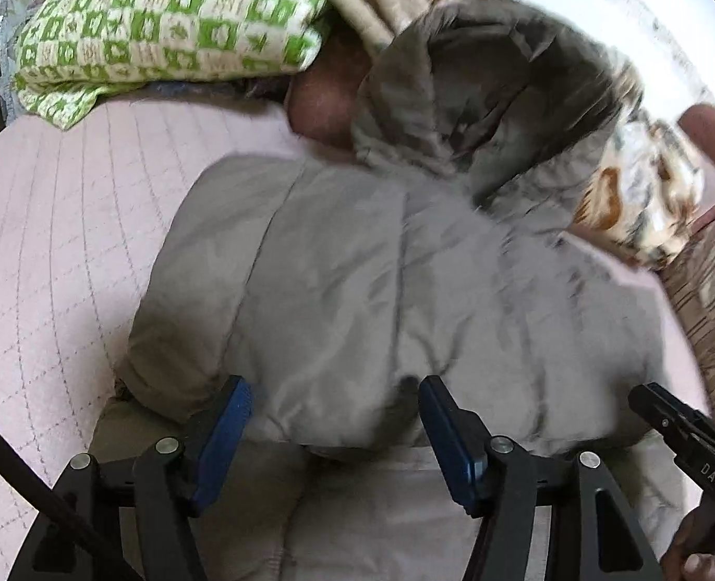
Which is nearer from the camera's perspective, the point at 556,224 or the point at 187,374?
the point at 187,374

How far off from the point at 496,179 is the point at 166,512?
0.399 metres

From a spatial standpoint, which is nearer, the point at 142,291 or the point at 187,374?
the point at 187,374

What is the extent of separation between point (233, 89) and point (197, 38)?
0.132m

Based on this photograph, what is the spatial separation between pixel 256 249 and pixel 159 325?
2.27 inches

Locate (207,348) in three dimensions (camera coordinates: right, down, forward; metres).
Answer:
(-0.060, 0.023, 0.118)

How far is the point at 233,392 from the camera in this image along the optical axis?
3.76 inches

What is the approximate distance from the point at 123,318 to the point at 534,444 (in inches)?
9.69

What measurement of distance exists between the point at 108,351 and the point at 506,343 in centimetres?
22.0

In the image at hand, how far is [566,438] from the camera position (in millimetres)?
135

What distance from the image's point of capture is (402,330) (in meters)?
0.133

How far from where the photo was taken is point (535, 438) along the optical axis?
132 mm

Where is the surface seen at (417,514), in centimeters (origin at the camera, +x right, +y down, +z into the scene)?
(2.9, 10.1, 11.9)

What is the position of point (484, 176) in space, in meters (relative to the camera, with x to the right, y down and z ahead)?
(0.153, -0.135, 0.346)

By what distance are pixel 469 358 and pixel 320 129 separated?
1.167 feet

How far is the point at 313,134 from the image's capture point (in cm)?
38.3

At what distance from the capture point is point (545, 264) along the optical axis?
0.657 feet

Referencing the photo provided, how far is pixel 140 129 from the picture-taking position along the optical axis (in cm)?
27.3

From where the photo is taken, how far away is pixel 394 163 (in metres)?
0.281

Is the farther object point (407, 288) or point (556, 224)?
point (556, 224)

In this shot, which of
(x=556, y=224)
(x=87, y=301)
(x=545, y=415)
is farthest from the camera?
(x=556, y=224)

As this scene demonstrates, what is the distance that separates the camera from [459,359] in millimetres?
132

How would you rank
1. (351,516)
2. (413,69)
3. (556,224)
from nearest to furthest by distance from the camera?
(351,516) < (413,69) < (556,224)
